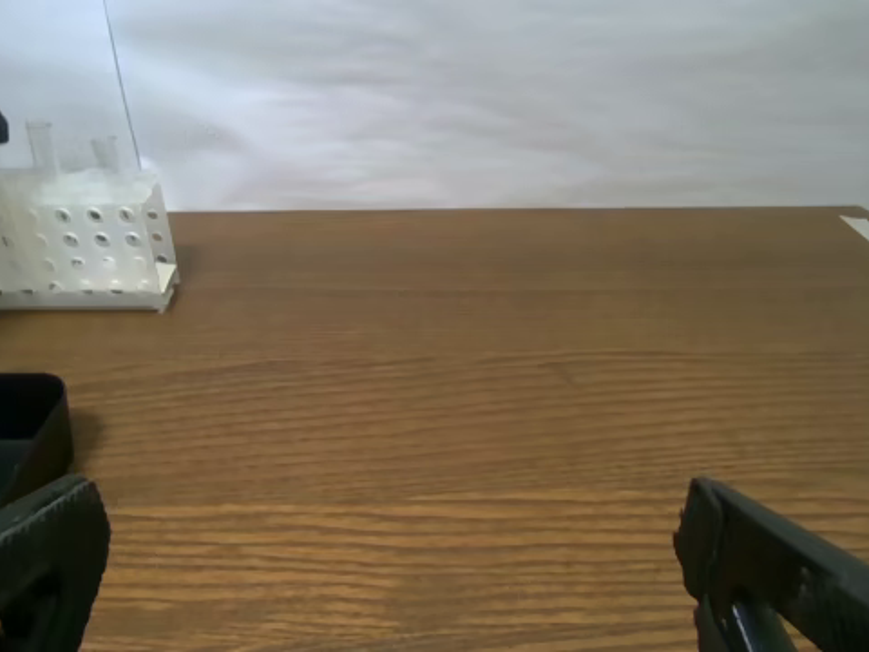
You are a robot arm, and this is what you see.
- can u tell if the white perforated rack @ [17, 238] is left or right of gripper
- left
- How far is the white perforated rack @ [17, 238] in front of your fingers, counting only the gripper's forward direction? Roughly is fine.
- 30 centimetres
